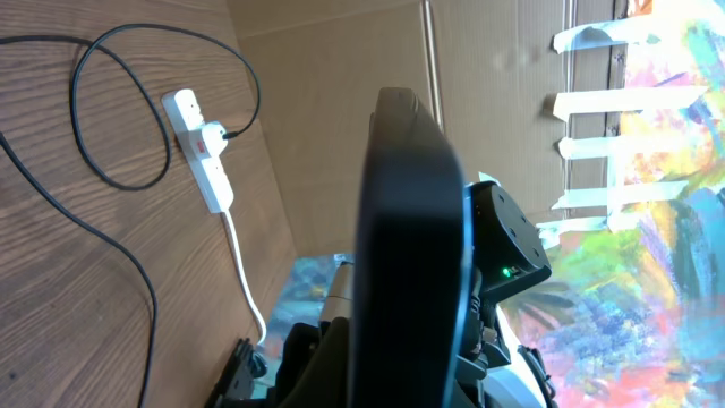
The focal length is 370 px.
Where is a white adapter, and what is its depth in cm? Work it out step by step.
Location: (202, 142)
Edges: (181, 90), (231, 202)
Size in the image = sqrt((231 - 181)**2 + (202 - 90)**2) = 123 px
Actual size ~ 20.1 cm
Distance = focal length * actual size / size in the image = 370 * 20.1 / 123 = 60.5 cm
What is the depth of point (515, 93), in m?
0.873
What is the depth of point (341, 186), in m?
0.988
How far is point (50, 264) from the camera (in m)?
0.347
